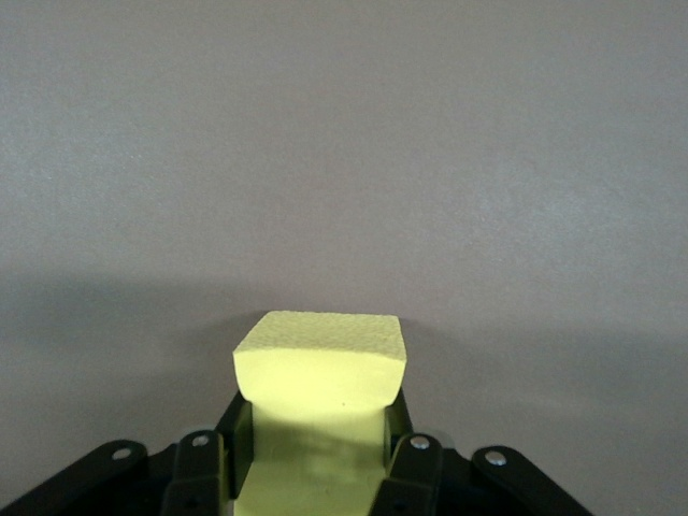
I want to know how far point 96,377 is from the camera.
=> 20.1 cm
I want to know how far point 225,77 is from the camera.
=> 20.2 cm
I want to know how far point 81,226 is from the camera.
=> 20.0 cm
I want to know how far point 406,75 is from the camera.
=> 20.5 cm
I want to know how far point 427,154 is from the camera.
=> 20.5 cm
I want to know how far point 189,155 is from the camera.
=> 20.2 cm
